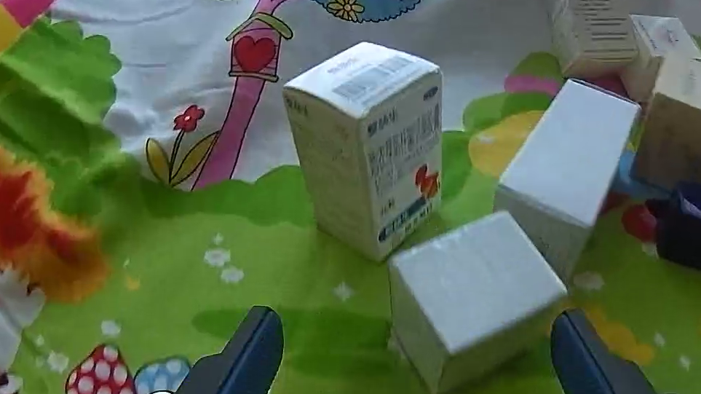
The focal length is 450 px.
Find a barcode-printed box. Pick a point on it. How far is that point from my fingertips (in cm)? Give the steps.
Where the fingertips would meet: at (413, 309), depth ≈ 13.1 cm
Barcode-printed box: at (368, 149), depth ≈ 13.6 cm
Ahead = object depth − fingertip depth = 13.6 − 13.1 = 0.5 cm
Right of the fingertips ≈ -1.4 cm
Down from the fingertips ≈ -4.8 cm
Distance = √(ahead² + right² + down²) = √(0.5² + (-1.4)² + (-4.8)²) = 5.0 cm
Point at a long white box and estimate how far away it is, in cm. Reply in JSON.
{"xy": [561, 171], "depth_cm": 15.2}
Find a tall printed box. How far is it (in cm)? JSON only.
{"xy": [594, 18], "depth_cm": 23.1}
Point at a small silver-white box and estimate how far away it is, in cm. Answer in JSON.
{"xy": [474, 302], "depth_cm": 11.5}
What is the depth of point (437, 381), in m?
0.124
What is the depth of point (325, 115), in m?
0.136
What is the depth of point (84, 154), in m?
0.184
